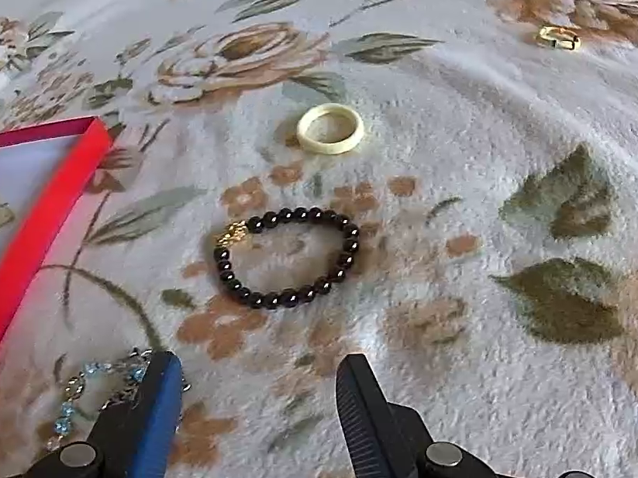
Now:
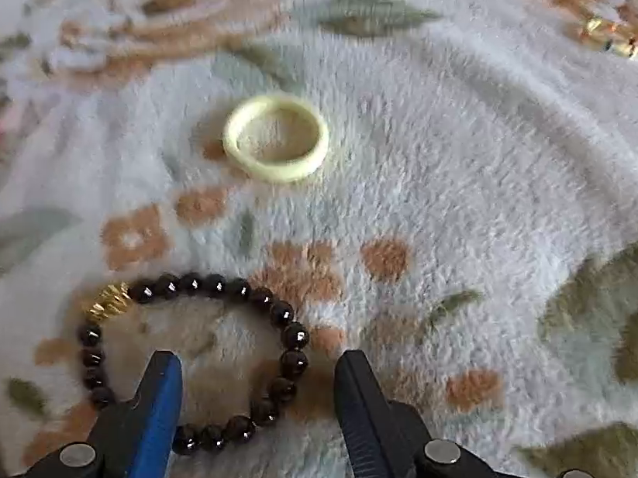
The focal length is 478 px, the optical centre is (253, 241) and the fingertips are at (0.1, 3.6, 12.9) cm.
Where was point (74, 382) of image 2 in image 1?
[213, 283]
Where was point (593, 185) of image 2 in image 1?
[531, 132]
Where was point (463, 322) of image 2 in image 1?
[452, 212]
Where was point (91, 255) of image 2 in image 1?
[215, 211]
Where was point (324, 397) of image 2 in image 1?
[371, 260]
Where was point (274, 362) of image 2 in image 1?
[339, 247]
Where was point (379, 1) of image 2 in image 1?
[392, 35]
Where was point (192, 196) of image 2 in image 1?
[280, 169]
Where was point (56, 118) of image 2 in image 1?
[171, 134]
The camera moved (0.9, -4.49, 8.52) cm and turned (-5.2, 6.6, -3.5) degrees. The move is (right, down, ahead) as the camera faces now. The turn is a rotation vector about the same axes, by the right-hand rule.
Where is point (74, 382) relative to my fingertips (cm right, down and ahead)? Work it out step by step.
Match in image 1: (213, 283)
Lens distortion: too large to triangulate
Estimated depth ≈ 13.2 cm
Right of the camera ≈ -5.4 cm
Down from the camera ≈ 4.2 cm
From the fingertips = (right, down, depth) − fingertips = (-5.4, 4.2, 13.2) − (0.1, 3.6, 12.9) = (-5.5, 0.6, 0.3) cm
Would closing now pinch that exact spot? no
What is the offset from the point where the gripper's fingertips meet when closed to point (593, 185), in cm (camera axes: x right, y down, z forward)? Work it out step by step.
Match in image 1: (531, 132)
Lens distortion: noticeable, but triangulation still works here
Corrected for the turn = (531, 132) rotated by (5.2, -6.6, 3.5) degrees = (474, 108)
Shift in x = 474 − 593 = -119 px
Pixels from centre = 474 − 253 = 221 px
Depth = (focal length × move right − pixels from centre × move ahead) / shift = (478 × 0.9 − 221 × 8.52) / (-119) = (430.2 − 1882.92) / (-119) = -1452.72 / (-119) = 12.2 cm
Right of the camera ≈ 10.7 cm
Down from the camera ≈ -1.8 cm
From the fingertips = (right, down, depth) − fingertips = (10.7, -1.8, 12.2) − (0.1, 3.6, 12.9) = (10.6, -5.4, -0.7) cm
Would closing now pinch that exact spot? no
